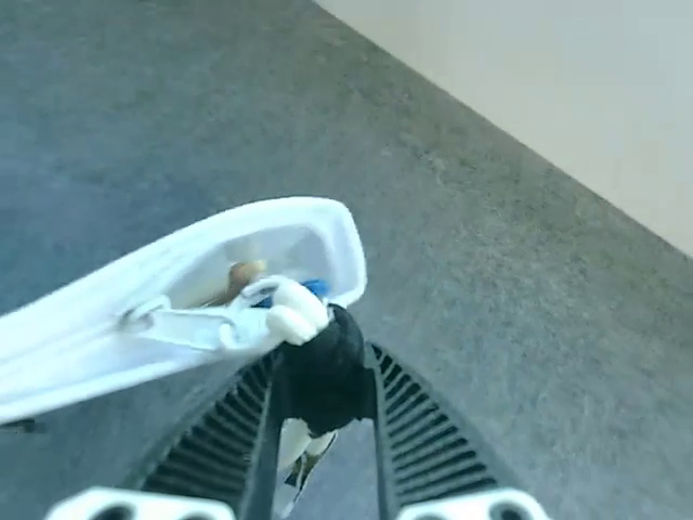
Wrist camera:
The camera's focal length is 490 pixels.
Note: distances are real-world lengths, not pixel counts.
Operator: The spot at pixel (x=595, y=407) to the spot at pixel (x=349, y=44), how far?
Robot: 0.400 m.
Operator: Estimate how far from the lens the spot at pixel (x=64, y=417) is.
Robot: 0.270 m.
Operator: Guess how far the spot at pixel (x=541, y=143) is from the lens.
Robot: 0.485 m.
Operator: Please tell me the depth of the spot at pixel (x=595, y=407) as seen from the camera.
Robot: 0.366 m.
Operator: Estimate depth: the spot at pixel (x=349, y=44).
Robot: 0.497 m.
